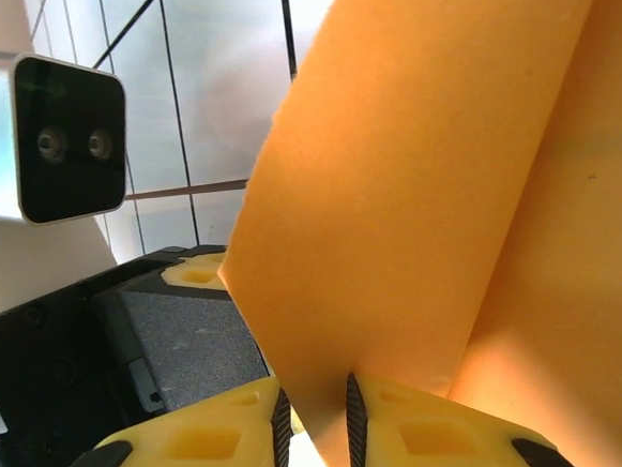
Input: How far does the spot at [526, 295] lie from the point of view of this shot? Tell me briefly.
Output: Looking through the camera, the spot at [526, 295] is about 9.3 cm away.
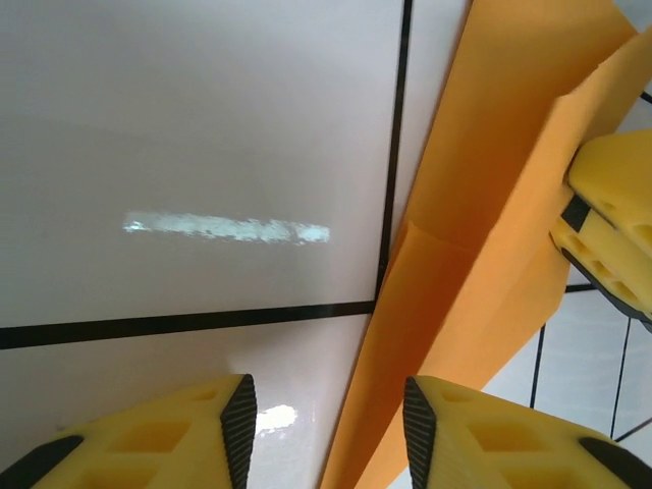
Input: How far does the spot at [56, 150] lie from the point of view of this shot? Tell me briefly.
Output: Looking through the camera, the spot at [56, 150] is about 7.3 cm away.
